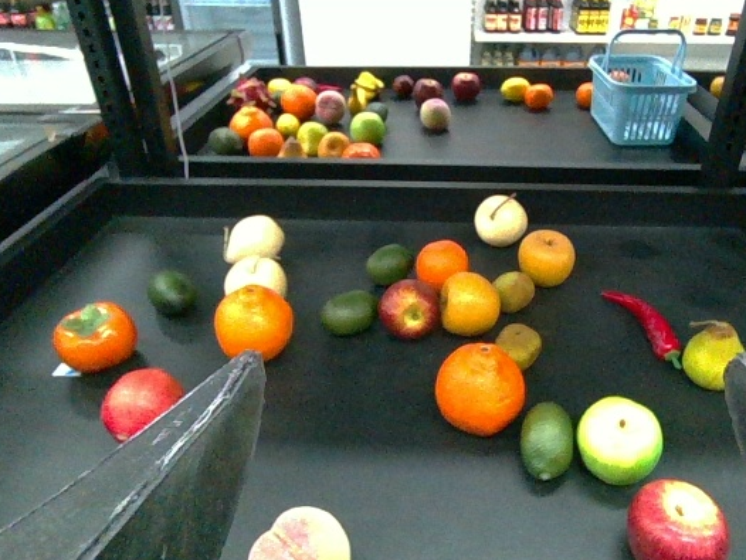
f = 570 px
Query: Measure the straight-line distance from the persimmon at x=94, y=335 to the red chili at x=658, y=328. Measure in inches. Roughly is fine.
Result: 27 in
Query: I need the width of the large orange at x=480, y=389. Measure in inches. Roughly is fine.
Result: 4 in
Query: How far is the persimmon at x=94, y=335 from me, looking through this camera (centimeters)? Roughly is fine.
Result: 66 cm
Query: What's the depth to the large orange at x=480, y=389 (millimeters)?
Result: 587 mm
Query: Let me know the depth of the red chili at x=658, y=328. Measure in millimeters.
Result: 732 mm
